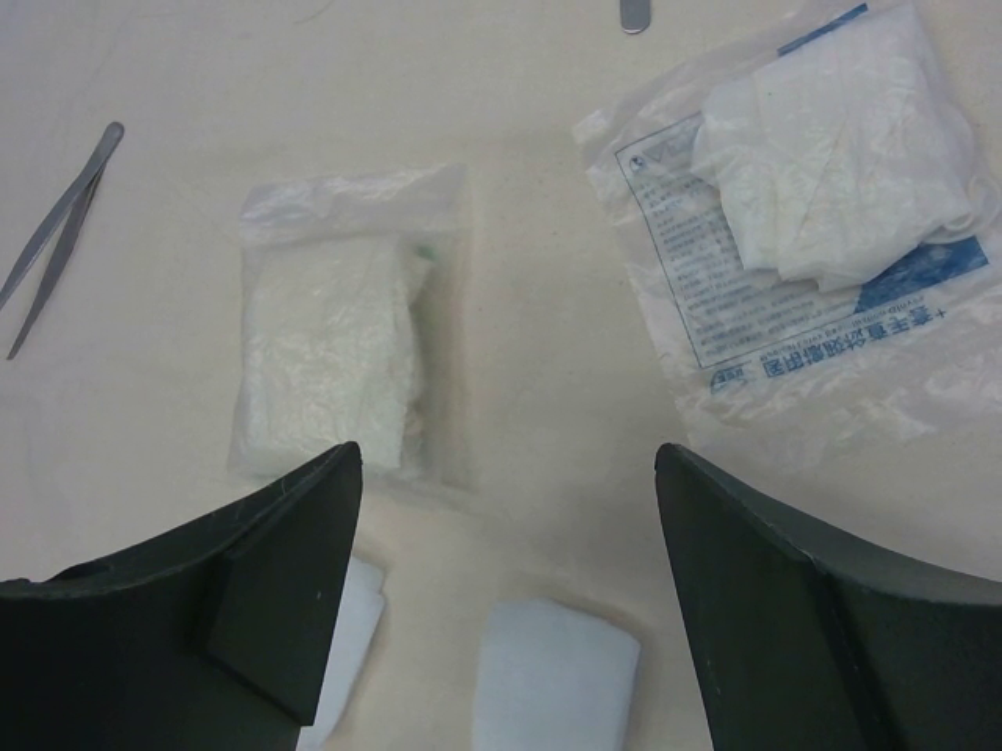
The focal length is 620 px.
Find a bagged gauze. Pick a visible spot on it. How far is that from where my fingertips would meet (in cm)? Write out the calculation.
Where the fingertips would meet: pixel (507, 459), depth ≈ 14.9 cm
Bagged gauze: pixel (836, 152), depth ≈ 17.1 cm
Ahead = object depth - fingertip depth = 17.1 - 14.9 = 2.2 cm
Right of the fingertips ≈ 9.2 cm
Down from the fingertips ≈ -8.3 cm
Distance = √(ahead² + right² + down²) = √(2.2² + 9.2² + (-8.3)²) = 12.6 cm
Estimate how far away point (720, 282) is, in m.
0.189
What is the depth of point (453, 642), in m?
0.215
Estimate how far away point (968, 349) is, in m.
0.166
